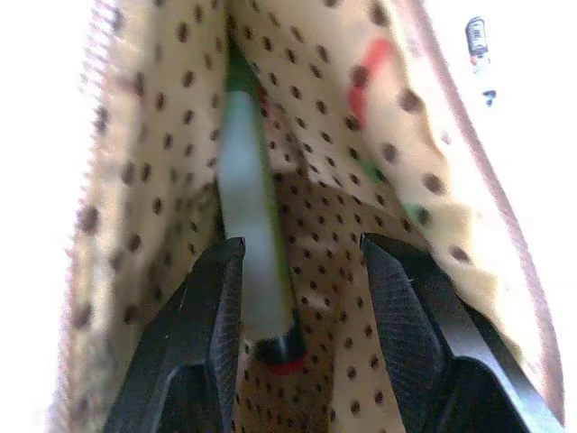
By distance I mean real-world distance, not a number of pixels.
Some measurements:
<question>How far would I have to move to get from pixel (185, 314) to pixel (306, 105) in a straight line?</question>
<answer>about 6.7 centimeters</answer>
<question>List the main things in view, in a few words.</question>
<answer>Spotted fabric pouch, marker-like stick, black gripper fingers, small item at top right</answer>
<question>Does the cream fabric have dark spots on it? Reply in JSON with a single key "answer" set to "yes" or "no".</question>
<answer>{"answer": "yes"}</answer>
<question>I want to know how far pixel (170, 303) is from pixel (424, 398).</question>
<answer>about 5.0 centimeters</answer>
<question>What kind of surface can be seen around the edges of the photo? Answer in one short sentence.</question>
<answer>The surface around the edges is plain, bright white.</answer>
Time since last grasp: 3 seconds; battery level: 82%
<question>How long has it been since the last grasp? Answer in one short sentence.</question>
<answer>It has been 3 seconds since the last grasp.</answer>
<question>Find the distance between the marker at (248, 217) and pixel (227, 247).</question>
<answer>about 4.5 centimeters</answer>
